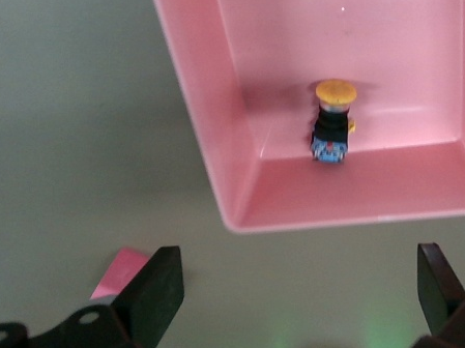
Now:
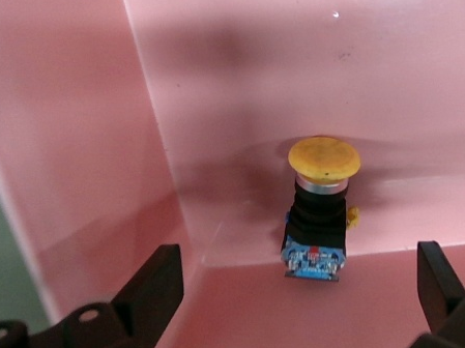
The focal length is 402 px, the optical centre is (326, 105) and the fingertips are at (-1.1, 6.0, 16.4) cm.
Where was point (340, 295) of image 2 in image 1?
[344, 171]
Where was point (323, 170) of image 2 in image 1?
[335, 98]
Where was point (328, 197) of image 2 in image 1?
[338, 114]
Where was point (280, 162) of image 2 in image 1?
[310, 94]
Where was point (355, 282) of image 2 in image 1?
[353, 164]
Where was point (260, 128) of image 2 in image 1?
[297, 74]
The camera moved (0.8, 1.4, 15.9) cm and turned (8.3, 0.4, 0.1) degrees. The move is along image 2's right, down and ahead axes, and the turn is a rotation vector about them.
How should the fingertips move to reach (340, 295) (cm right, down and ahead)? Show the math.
Same point in image 1: (344, 171)
Lens distortion: small
Corrected for the turn = (344, 171) rotated by (-8.3, -0.4, -0.1) degrees = (342, 233)
Shift in y = 233 − 295 = -62 px
Pixels from centre = 233 − 105 = 128 px
Depth = (focal length × move down − pixels from centre × move ahead) ÷ shift = (402 × 1.4 − 128 × 15.9) ÷ (-62) = (562.8 − 2035.2) ÷ (-62) = -1472.4 ÷ (-62) = 23.7 cm
Right of the camera = (x − centre x) × depth ÷ focal length = (340 − 326) × 23.7 ÷ 402 = 0.8 cm
Down from the camera = (y − centre y) × depth ÷ focal length = (295 − 105) × 23.7 ÷ 402 = 11.2 cm
From the fingertips = (right, down, depth) − fingertips = (0.8, 11.2, 23.7) − (-1.1, 6.0, 16.4) = (1.9, 5.2, 7.3) cm
Between the fingers? no
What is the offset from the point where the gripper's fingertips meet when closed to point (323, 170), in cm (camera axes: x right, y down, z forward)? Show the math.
Same point in image 1: (335, 98)
Lens distortion: small, but the parallax is too slight for a reliable depth
Estimated depth ≈ 20.5 cm
Right of the camera = (x − centre x) × depth ÷ focal length = (323 − 326) × 20.5 ÷ 402 = -0.2 cm
Down from the camera = (y − centre y) × depth ÷ focal length = (170 − 105) × 20.5 ÷ 402 = 3.3 cm
From the fingertips = (right, down, depth) − fingertips = (-0.2, 3.3, 20.5) − (-1.1, 6.0, 16.4) = (0.9, -2.7, 4.1) cm
Between the fingers? no
